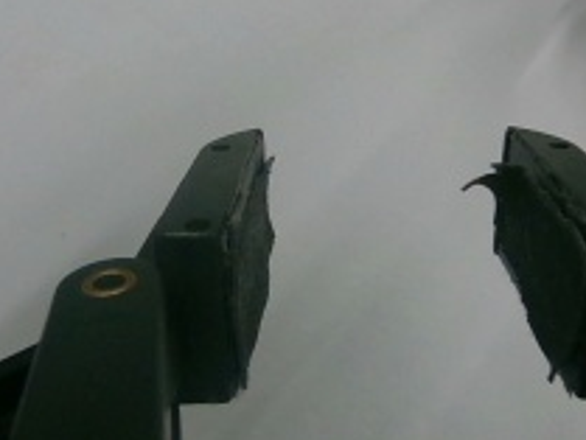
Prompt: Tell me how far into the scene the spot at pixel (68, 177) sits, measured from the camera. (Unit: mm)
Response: ~162 millimeters

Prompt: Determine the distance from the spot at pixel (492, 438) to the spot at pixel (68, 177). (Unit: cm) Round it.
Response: ~13 centimeters

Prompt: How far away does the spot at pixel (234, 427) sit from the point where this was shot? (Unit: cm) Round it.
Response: ~14 centimeters

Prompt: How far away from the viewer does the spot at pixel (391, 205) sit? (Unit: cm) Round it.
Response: ~17 centimeters

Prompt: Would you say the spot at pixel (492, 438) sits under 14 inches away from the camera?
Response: yes

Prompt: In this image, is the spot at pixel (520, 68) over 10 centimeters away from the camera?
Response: yes

